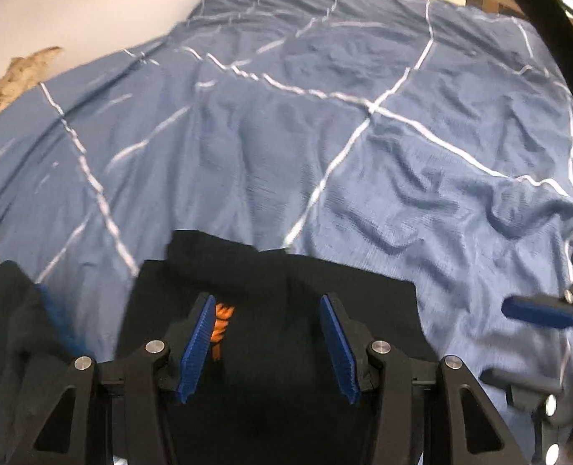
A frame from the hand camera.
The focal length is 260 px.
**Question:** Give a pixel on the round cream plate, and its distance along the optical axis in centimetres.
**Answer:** This photo doesn't show any round cream plate.

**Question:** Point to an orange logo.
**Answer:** (x=225, y=325)

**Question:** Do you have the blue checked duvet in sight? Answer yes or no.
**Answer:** yes

